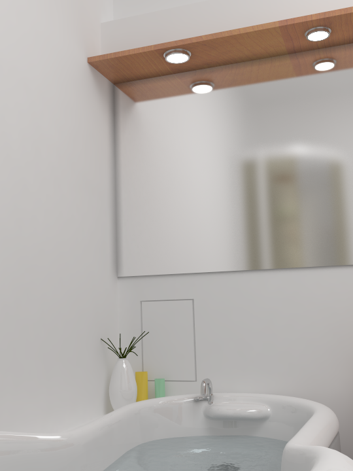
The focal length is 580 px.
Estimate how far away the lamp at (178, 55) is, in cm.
237.8
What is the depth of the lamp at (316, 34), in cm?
222.2
